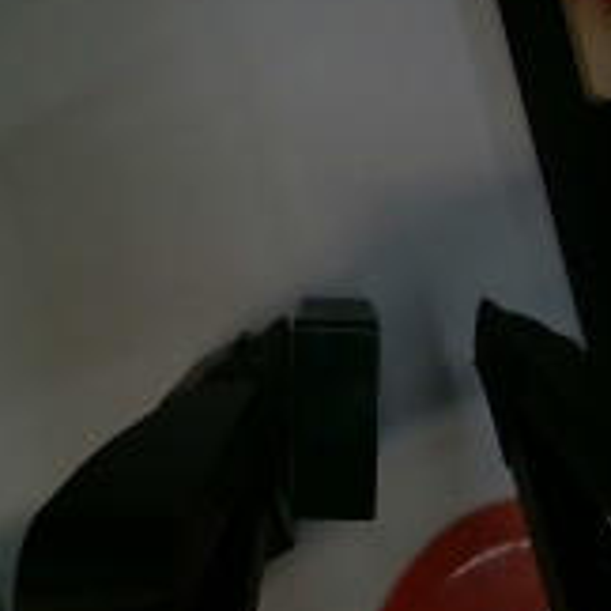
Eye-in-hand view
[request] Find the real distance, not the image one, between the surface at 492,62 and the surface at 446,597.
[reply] 4.7 in
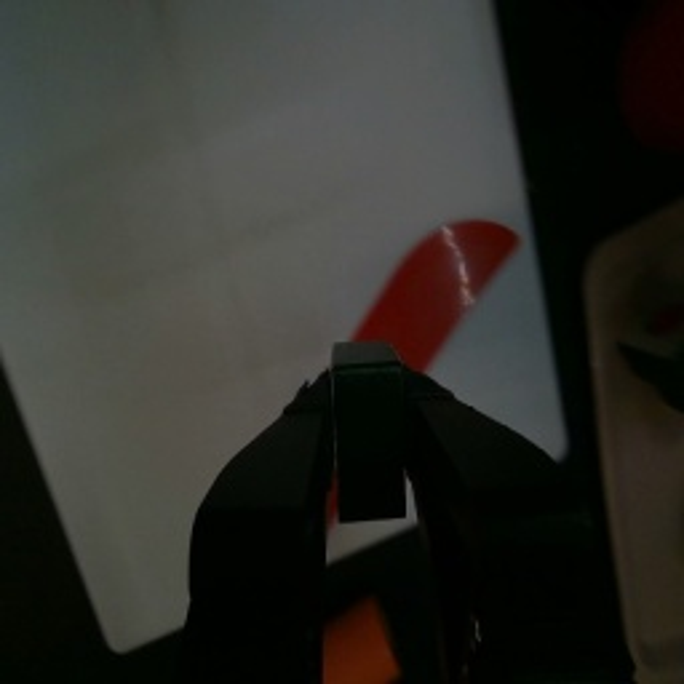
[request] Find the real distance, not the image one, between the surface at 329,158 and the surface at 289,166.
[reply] 0.8 in
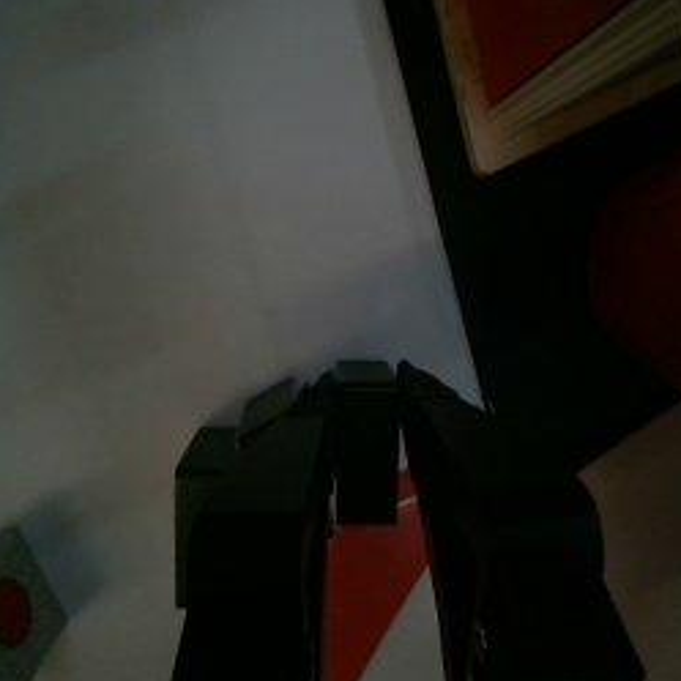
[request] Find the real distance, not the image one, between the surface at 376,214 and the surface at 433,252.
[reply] 1.0 in
